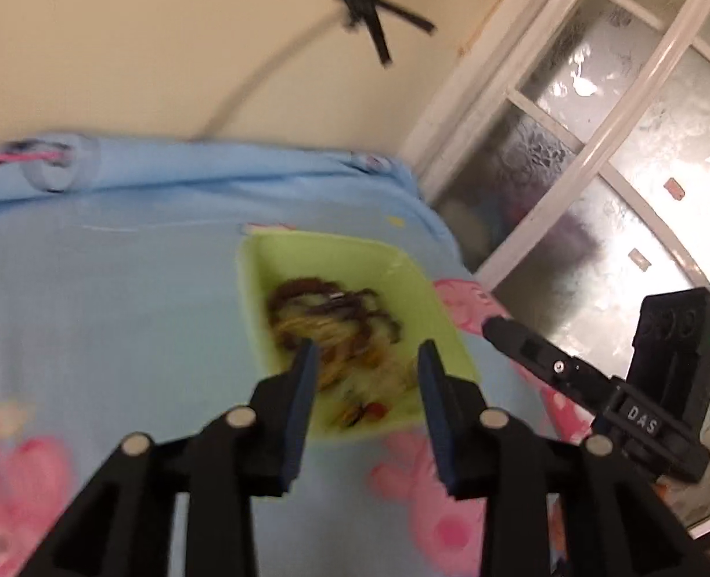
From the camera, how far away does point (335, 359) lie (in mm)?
274

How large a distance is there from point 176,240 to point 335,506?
25.2 cm

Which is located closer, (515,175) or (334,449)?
(334,449)

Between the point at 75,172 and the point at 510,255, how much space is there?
585 millimetres

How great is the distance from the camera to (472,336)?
0.395 m

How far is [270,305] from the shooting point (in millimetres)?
275

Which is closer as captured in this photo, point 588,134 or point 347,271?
point 347,271

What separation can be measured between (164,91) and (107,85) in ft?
0.204

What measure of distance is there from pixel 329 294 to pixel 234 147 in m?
0.203

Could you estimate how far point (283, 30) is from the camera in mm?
298

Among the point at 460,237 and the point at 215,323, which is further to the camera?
the point at 460,237

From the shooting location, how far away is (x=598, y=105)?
40.5 cm

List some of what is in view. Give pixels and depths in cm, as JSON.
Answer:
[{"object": "light green tray", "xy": [419, 306], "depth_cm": 32.9}, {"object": "pale blue cartoon-pig sheet", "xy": [70, 306], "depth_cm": 19.8}]

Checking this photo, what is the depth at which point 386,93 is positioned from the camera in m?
0.470

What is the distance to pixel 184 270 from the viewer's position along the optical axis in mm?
275

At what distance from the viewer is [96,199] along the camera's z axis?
0.864 feet

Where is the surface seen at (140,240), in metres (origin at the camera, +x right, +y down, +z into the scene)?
(-0.187, -0.039, 0.269)

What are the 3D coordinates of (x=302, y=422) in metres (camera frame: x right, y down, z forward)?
(-0.014, 0.035, 0.088)
